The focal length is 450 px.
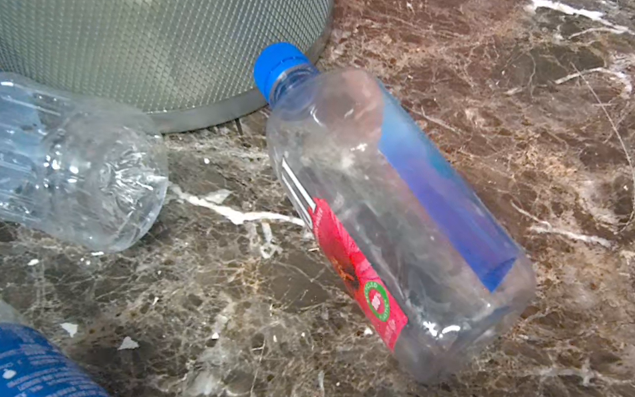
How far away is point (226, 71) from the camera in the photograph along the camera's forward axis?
264mm

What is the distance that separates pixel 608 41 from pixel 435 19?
13.3cm

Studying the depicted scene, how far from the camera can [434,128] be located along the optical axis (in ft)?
0.935

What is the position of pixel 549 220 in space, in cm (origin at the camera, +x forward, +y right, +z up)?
(24.3, 13.6, -1.2)

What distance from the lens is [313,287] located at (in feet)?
0.761

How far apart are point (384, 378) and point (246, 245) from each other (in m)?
0.098

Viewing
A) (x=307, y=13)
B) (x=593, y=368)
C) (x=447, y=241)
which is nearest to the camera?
(x=447, y=241)

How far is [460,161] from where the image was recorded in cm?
27.0

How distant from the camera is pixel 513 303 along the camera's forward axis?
0.518ft

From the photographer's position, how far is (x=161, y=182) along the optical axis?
0.848 ft

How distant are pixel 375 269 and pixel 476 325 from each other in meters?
0.044

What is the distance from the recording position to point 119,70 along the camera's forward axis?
0.252 metres

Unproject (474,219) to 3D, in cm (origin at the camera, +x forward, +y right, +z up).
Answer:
(17.5, 6.4, -0.8)

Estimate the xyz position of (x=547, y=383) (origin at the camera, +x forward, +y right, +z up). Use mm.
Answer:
(194, 112, -84)

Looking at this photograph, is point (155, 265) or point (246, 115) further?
point (246, 115)

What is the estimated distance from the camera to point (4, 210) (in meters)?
0.220

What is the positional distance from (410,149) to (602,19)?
0.838 feet

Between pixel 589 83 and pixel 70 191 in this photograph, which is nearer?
pixel 70 191

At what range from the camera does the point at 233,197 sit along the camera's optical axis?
0.869ft

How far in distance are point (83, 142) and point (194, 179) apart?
0.071 m

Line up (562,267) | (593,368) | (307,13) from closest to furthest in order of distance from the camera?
(593,368)
(562,267)
(307,13)

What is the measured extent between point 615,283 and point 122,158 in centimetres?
25.5

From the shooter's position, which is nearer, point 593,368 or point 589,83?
point 593,368
